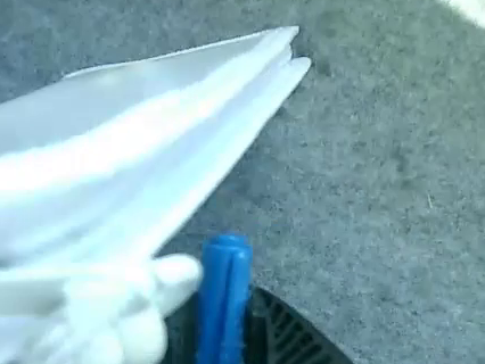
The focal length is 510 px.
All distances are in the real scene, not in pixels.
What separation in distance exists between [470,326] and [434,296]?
2.1 centimetres

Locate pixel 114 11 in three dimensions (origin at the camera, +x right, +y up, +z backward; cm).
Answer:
(-7.6, 10.2, -31.4)

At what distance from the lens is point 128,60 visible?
0.305 meters

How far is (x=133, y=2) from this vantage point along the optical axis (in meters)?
0.314

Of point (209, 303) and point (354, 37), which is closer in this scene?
point (209, 303)

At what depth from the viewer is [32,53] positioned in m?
0.314

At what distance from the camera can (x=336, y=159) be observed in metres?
0.274

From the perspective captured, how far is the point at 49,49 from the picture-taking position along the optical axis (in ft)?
1.028

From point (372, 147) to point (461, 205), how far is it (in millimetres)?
53

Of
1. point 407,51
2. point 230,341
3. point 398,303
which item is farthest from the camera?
point 407,51

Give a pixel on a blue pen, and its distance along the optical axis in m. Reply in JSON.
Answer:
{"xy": [216, 322], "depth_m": 0.121}

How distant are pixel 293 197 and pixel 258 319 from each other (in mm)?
157

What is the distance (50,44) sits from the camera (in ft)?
1.030

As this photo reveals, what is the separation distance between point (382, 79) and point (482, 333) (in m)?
0.140

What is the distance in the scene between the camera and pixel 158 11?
31.0 centimetres

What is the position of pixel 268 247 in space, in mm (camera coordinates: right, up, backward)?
(14, -34, -265)

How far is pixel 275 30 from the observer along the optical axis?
29.7 cm
